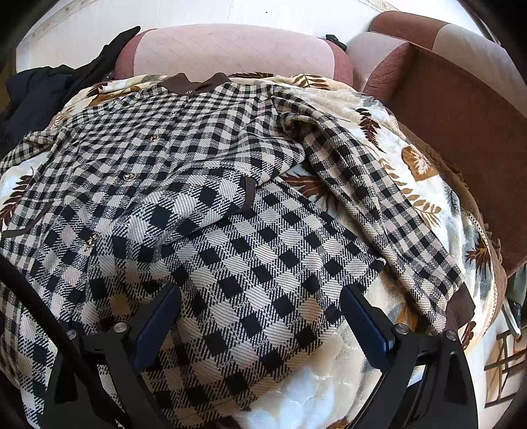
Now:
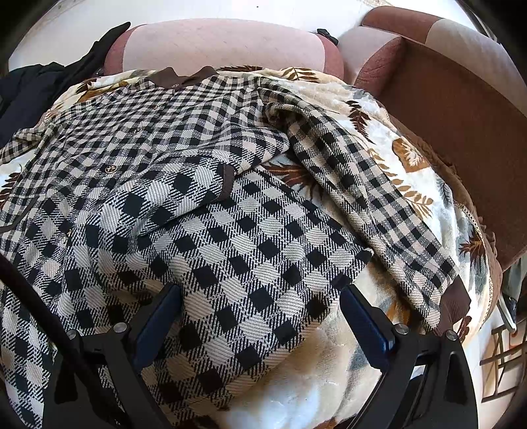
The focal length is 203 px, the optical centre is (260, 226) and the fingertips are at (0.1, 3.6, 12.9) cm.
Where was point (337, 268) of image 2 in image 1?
[353, 277]
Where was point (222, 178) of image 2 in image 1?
[245, 191]
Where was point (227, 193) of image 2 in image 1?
[249, 205]
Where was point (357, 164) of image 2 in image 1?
[370, 175]
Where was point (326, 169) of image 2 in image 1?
[341, 181]
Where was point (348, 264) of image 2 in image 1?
[363, 273]
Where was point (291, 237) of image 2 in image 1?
[310, 248]
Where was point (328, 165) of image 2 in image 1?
[343, 177]
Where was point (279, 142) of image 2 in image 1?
[295, 153]
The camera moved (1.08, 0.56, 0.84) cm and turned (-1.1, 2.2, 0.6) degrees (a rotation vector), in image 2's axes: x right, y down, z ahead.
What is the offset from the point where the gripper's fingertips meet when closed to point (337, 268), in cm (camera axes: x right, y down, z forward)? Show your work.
Same point in image 1: (353, 277)
Lens distortion: too large to triangulate
Depth: about 14.1 cm
Right of the camera: about 5.7 cm
Down from the camera: about 3.1 cm
Offset = (right, down, depth) - fingertips = (5.7, 3.1, 14.1) - (0.1, 3.6, 12.9) = (5.6, -0.5, 1.2) cm
Between the fingers? no
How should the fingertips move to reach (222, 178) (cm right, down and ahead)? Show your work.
Same point in image 1: (245, 191)
Lens distortion: small
Corrected for the turn = (245, 191) rotated by (1.1, -2.2, -0.6) degrees = (237, 187)
Shift in x = 237 - 222 = 15 px
Pixels from centre = 237 - 260 = -23 px
Depth = (focal length * move right - pixels from centre * move ahead) / shift = (203 * 1.08 - (-23) * 0.84) / 15 = (219.24 - (-19.32)) / 15 = 238.56 / 15 = 15.9 cm
Right of the camera: about -3.1 cm
Down from the camera: about -3.9 cm
Offset = (right, down, depth) - fingertips = (-3.1, -3.9, 15.9) - (0.1, 3.6, 12.9) = (-3.2, -7.5, 3.0) cm
Between the fingers? no
